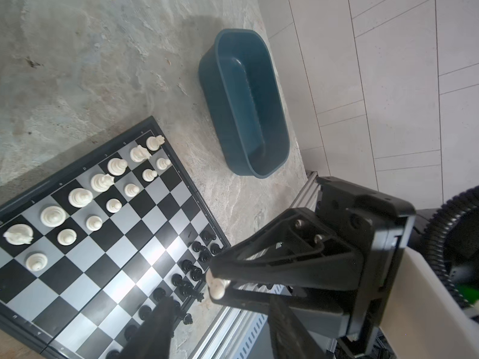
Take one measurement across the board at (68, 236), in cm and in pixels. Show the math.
Real span ~ 18.7 cm
Edge pixels: (37, 184), (124, 329)
Span in pixels = sqrt((124 - 37)**2 + (329 - 184)**2) = 169 px
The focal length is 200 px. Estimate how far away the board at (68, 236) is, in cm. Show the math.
Depth = focal length * real span / span in pixels = 200 * 18.7 / 169 = 22.1 cm
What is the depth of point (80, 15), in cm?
25.1
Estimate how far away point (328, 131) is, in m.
0.63
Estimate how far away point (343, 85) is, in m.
0.55
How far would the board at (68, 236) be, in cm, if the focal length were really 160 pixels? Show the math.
Depth = focal length * real span / span in pixels = 160 * 18.7 / 169 = 17.7 cm
